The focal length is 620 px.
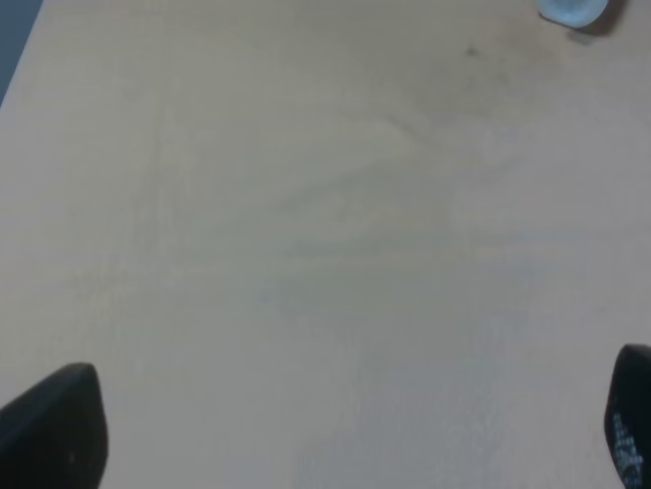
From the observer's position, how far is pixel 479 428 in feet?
1.094

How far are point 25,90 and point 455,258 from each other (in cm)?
34.5

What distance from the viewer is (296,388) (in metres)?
0.347

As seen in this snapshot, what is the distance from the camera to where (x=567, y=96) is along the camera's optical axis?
0.461 m

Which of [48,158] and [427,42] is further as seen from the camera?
[427,42]

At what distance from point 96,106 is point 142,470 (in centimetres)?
27.1

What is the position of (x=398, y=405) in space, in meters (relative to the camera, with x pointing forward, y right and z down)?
(0.341, 0.041, 0.090)

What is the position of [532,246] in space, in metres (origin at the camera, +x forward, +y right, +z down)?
(0.393, 0.132, 0.003)

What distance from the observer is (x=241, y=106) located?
0.463m

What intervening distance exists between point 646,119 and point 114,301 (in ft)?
1.267

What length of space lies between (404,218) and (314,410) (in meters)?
0.139

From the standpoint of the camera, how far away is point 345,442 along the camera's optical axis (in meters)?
0.331

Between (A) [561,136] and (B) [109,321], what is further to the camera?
(A) [561,136]

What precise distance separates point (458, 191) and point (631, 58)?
0.625 ft

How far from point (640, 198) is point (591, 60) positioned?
12.8 cm

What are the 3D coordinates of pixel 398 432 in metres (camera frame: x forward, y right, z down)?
(0.333, 0.040, 0.102)

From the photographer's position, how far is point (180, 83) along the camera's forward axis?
0.477 m

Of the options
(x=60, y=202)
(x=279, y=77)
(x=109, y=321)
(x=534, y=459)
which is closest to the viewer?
(x=534, y=459)

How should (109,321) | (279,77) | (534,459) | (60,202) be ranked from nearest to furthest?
(534,459) → (109,321) → (60,202) → (279,77)

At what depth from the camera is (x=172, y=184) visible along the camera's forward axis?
425 millimetres

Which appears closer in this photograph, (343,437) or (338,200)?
(343,437)

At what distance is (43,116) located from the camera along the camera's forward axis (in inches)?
18.12

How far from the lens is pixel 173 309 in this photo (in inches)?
14.75
